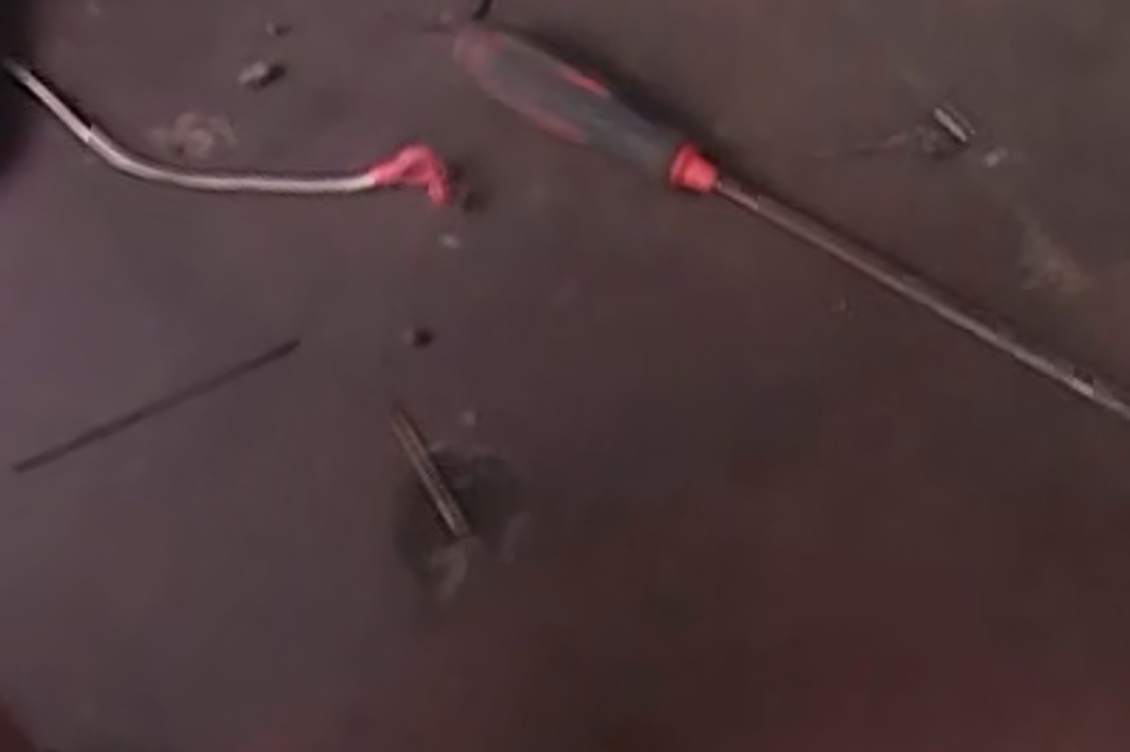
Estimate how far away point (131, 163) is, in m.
0.665
